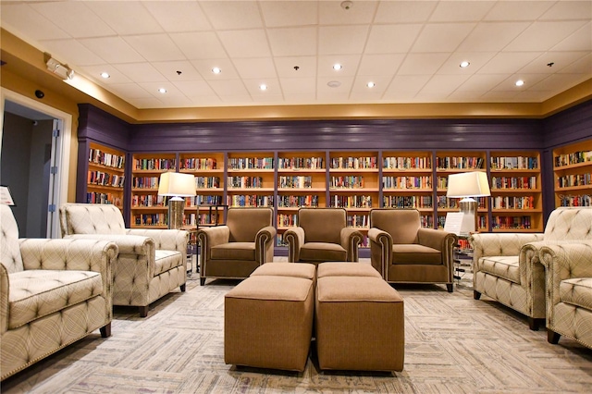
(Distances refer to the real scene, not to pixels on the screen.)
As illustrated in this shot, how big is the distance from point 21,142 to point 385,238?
23.8ft

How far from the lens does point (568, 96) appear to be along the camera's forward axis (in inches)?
191

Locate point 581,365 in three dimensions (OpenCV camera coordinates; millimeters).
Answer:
(1610, 952, 1698)

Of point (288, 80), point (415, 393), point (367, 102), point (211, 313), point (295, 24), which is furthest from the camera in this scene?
point (367, 102)

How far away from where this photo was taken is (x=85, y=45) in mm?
3674

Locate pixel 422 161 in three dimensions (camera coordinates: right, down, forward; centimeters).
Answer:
(243, -68, 579)

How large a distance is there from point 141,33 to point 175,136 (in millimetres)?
2722

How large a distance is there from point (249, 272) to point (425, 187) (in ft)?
13.0

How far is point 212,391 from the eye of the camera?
4.73 feet

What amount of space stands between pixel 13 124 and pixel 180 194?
15.4 ft

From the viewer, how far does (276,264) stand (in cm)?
236

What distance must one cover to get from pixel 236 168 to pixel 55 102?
9.72 feet

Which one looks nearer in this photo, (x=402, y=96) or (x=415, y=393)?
(x=415, y=393)

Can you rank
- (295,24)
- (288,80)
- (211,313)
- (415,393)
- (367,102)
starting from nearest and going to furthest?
(415,393)
(211,313)
(295,24)
(288,80)
(367,102)

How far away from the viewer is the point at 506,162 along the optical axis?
5.71 metres

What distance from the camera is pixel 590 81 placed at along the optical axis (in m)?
4.45

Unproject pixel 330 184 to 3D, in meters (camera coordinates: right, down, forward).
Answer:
(0.67, -0.24, 5.84)

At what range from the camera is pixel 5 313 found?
54.6 inches

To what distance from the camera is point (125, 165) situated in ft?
19.8

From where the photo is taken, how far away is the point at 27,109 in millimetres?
5281

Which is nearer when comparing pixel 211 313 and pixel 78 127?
pixel 211 313

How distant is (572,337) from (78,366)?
9.46 ft

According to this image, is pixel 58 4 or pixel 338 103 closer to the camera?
pixel 58 4
